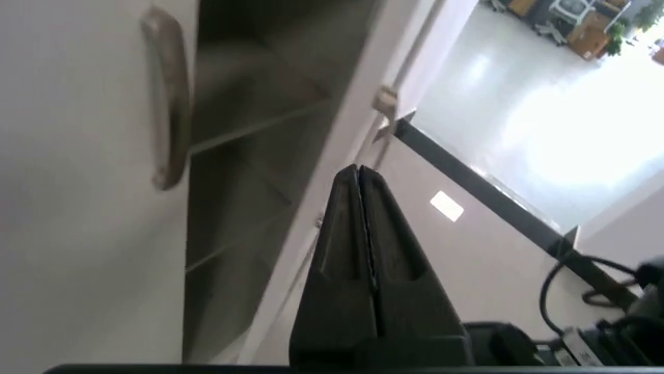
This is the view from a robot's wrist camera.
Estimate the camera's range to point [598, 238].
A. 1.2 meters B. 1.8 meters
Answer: A
